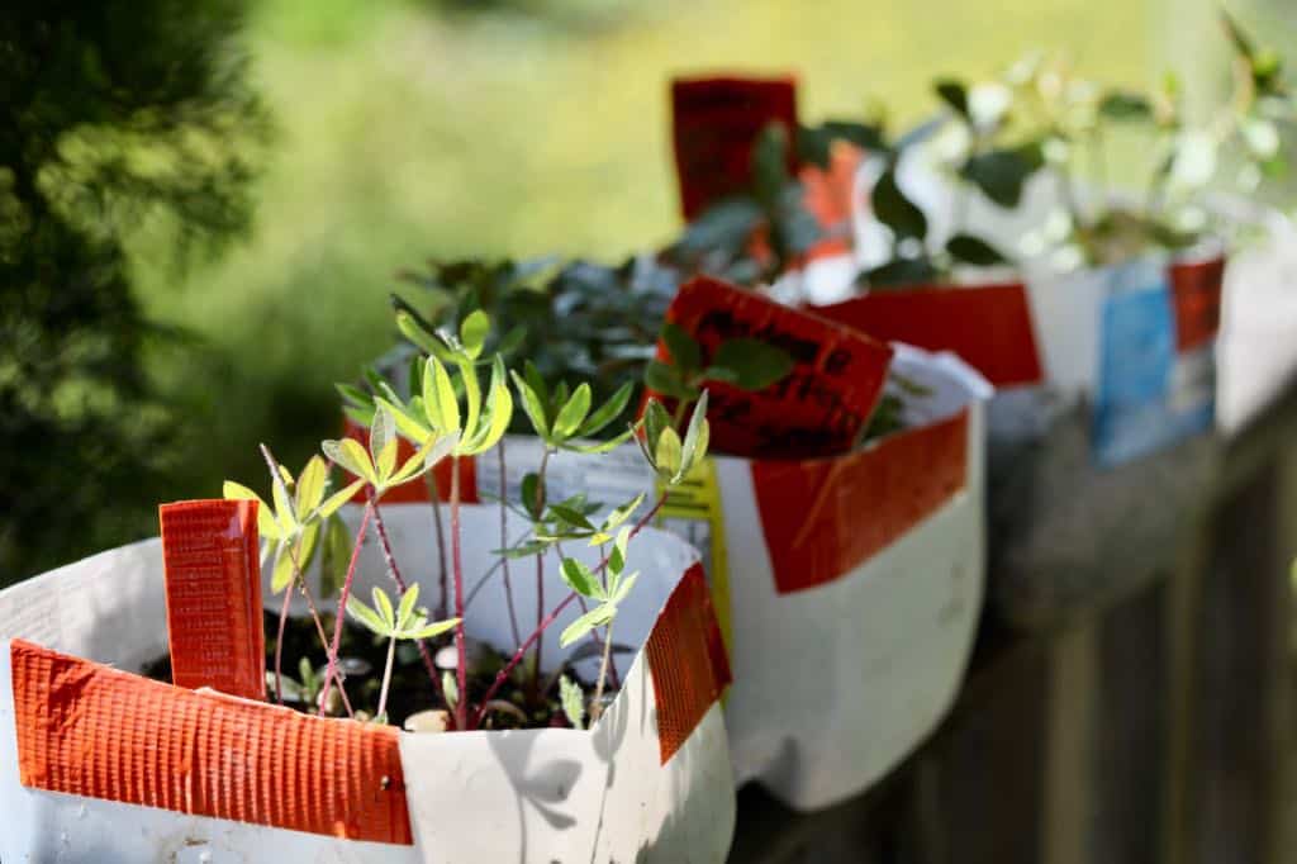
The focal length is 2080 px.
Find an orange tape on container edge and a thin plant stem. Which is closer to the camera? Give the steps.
Orange tape on container edge: at (204, 753), depth ≈ 50.5 cm
Thin plant stem: at (457, 597), depth ≈ 56.6 cm
Compare the depths: 50.5 < 56.6
Closer: orange tape on container edge
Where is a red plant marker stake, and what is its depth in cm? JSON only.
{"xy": [215, 596], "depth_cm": 53.2}
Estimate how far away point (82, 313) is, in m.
0.757
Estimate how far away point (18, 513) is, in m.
0.714
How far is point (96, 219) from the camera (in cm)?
76.9
